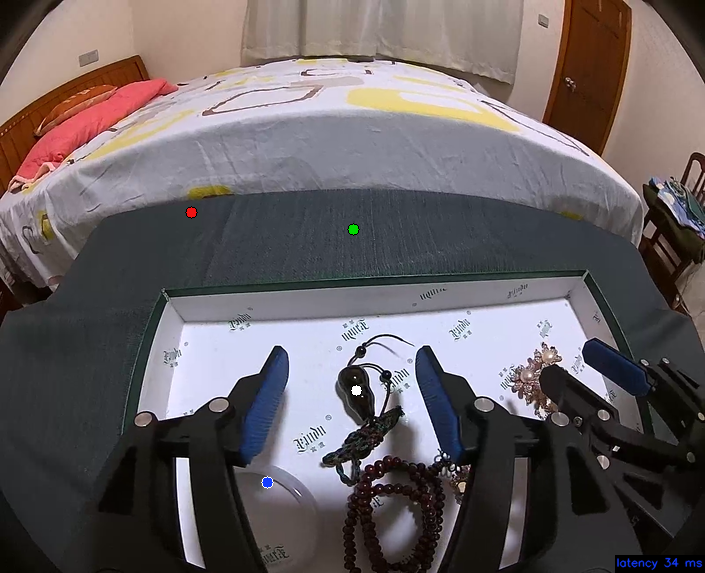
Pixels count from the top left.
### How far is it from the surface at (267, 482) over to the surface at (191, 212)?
313 millimetres

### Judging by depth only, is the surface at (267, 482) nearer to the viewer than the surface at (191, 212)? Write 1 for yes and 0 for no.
1

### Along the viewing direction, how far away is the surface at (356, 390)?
135 millimetres

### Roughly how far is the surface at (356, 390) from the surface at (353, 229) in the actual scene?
171 millimetres

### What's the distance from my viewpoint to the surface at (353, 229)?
266 millimetres

